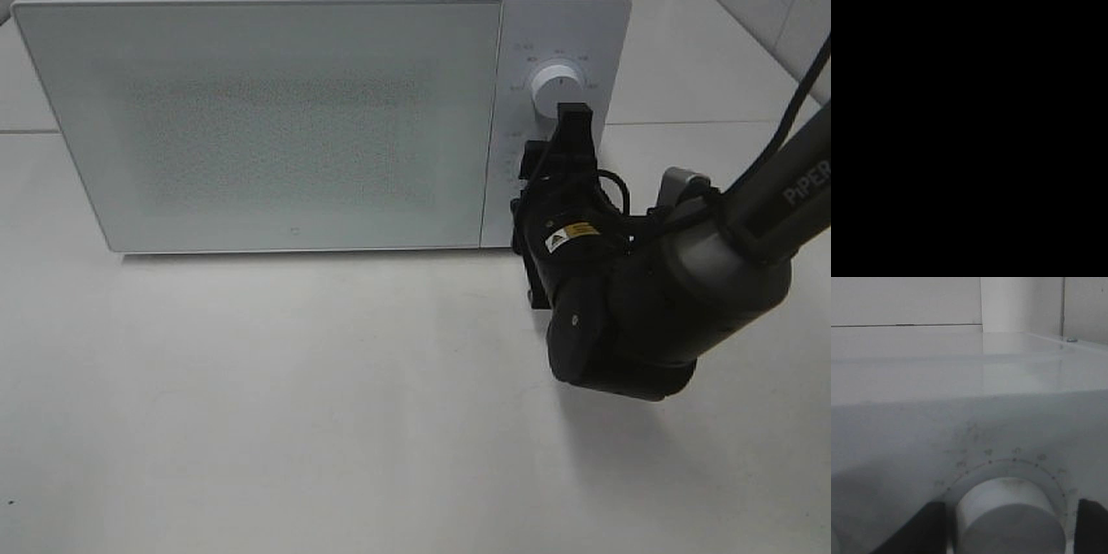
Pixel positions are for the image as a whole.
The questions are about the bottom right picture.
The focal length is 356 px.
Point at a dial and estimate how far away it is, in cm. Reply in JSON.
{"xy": [1007, 492], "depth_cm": 11.3}
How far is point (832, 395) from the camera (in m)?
0.117
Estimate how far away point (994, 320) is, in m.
0.753
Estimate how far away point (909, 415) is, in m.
0.111
